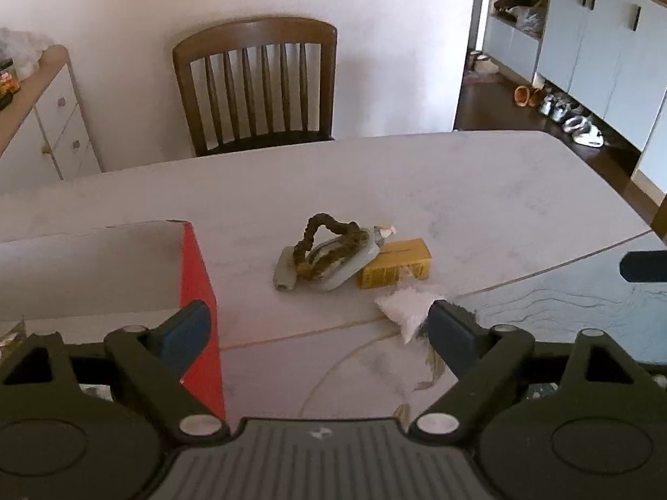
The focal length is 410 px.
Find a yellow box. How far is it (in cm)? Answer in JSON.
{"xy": [412, 255], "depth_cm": 38.5}
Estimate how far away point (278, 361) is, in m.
0.334
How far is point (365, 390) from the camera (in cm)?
31.4
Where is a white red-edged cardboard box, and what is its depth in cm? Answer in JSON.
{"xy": [82, 286], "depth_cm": 33.1}
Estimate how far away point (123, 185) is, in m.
0.514
